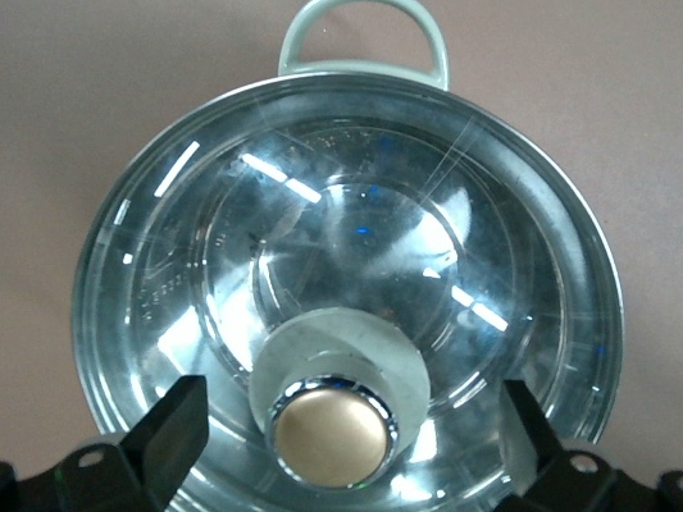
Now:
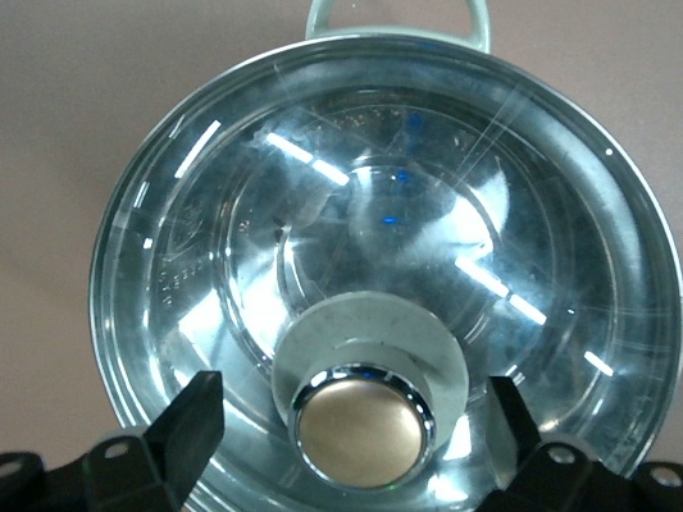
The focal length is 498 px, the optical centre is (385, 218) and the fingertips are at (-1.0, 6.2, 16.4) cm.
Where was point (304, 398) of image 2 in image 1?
[279, 407]
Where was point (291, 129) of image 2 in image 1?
[266, 150]
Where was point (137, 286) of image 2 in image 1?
[118, 301]
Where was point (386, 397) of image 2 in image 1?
[354, 405]
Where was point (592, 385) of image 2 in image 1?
[546, 389]
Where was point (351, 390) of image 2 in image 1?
[322, 399]
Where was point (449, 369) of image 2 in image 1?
[412, 377]
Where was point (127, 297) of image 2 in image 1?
[108, 313]
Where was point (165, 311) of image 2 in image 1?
[146, 327]
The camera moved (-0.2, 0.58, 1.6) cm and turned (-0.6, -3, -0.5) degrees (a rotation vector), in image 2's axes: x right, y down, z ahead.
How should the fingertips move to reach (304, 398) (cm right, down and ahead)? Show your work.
Match in image 1: (279, 407)
Lens distortion: small
Without the rotation = (279, 407) rotated by (0.6, 3, 0.5) degrees = (305, 398)
Parallax in x = 305 − 304 = 1 px, too small to triangulate
Estimated depth ≈ 14.8 cm
Right of the camera = (x − centre x) × depth ÷ focal length = (304 − 385) × 14.8 ÷ 498 = -2.4 cm
Down from the camera = (y − centre y) × depth ÷ focal length = (398 − 218) × 14.8 ÷ 498 = 5.3 cm
Offset = (right, down, depth) − fingertips = (-2.4, 5.3, 14.8) − (-1.0, 6.2, 16.4) = (-1.4, -0.9, -1.6) cm
Would the fingertips close on that exact spot? yes
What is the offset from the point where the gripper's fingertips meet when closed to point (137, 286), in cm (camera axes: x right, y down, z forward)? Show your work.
Match in image 1: (118, 301)
Lens distortion: small
Without the rotation = (118, 301) rotated by (0.6, 3, 0.5) degrees = (150, 291)
Parallax in x = 150 − 137 = 13 px
Pixels from centre = 150 − 385 = -235 px
Depth = (focal length × move right − pixels from centre × move ahead) ÷ parallax = (498 × (-0.2) − (-235) × 1.6) ÷ 13 = (-99.6 − (-376)) ÷ 13 = 276.4 ÷ 13 = 21.3 cm
Right of the camera = (x − centre x) × depth ÷ focal length = (137 − 385) × 21.3 ÷ 498 = -10.6 cm
Down from the camera = (y − centre y) × depth ÷ focal length = (286 − 218) × 21.3 ÷ 498 = 2.9 cm
Offset = (right, down, depth) − fingertips = (-10.6, 2.9, 21.3) − (-1.0, 6.2, 16.4) = (-9.6, -3.3, 4.9) cm
Would the fingertips close on that exact spot? no
